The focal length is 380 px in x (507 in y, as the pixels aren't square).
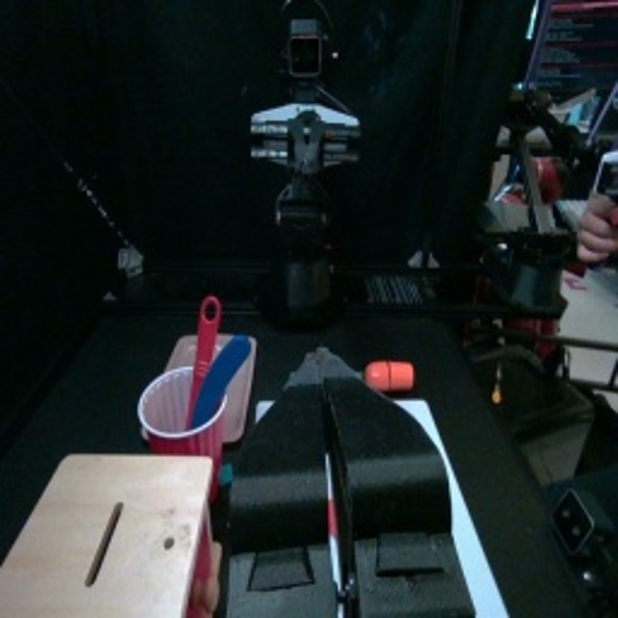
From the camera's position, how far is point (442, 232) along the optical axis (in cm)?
85.4

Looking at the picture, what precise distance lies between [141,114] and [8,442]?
521 millimetres

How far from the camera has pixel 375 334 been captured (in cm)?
69.4

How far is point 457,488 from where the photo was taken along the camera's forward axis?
0.237 feet

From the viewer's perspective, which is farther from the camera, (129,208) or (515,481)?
(129,208)

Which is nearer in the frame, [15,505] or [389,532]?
[389,532]

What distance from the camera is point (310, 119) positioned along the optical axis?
50.3 cm

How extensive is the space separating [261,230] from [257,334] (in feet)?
0.812

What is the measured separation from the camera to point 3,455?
1.580 feet

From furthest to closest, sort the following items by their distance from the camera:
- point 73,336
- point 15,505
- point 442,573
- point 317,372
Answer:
point 73,336
point 15,505
point 317,372
point 442,573

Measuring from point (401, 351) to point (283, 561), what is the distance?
612 millimetres

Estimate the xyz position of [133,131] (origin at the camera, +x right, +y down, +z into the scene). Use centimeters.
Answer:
(-37.1, -28.6, 78.1)

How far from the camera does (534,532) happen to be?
420mm

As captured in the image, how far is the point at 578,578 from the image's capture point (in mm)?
377

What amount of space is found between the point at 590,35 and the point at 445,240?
1.602 ft

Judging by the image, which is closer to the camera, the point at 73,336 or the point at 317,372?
the point at 317,372

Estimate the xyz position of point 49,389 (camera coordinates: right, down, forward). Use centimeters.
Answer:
(-40.1, 8.7, 57.1)

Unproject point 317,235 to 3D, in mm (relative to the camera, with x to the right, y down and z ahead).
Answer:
(10, -104, 664)

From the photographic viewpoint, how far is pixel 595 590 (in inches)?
14.35

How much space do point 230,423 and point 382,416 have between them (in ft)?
1.490

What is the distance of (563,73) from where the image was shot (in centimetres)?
89.1

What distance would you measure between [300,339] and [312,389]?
0.568 m

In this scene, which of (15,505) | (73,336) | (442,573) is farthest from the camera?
(73,336)
